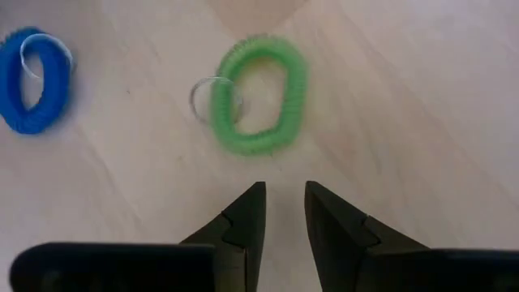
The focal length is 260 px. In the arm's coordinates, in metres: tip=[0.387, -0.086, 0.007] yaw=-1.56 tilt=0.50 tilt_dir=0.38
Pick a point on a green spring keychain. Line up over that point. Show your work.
Green spring keychain: at (263, 142)
Spot straight below the gripper: (289, 192)
Offset right in the image ≈ -0.011 m
Offset up in the image ≈ 0.023 m
Image right, in the arm's axes = (cos(yaw), sin(yaw)) = (cos(-1.56), sin(-1.56)) = (0.011, -1.000)
Image up, in the arm's axes = (-sin(yaw), cos(yaw)) = (1.000, 0.011)
Move = offset right * image right + offset up * image up = -0.011 * (0.011, -1.000) + 0.023 * (1.000, 0.011) = (0.023, 0.011) m
Target = tip + move = (0.387, -0.086) + (0.023, 0.011) = (0.410, -0.075) m
Length of the move = sqrt(0.023^2 + 0.011^2) = 0.025 m
Lined up to begin with (within 0.02 m)? 0.025 >= 0.02, so no
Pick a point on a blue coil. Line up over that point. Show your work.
Blue coil: at (27, 121)
Spot straight below the gripper: (289, 192)
Offset right in the image ≈ -0.140 m
Offset up in the image ≈ 0.039 m
Image right, in the arm's axes = (cos(yaw), sin(yaw)) = (cos(-1.56), sin(-1.56)) = (0.011, -1.000)
Image up, in the arm's axes = (-sin(yaw), cos(yaw)) = (1.000, 0.011)
Move = offset right * image right + offset up * image up = -0.140 * (0.011, -1.000) + 0.039 * (1.000, 0.011) = (0.037, 0.140) m
Target = tip + move = (0.387, -0.086) + (0.037, 0.140) = (0.424, 0.054) m
Length of the move = sqrt(0.037^2 + 0.140^2) = 0.145 m
Lined up to begin with (within 0.02 m)? 0.145 >= 0.02, so no
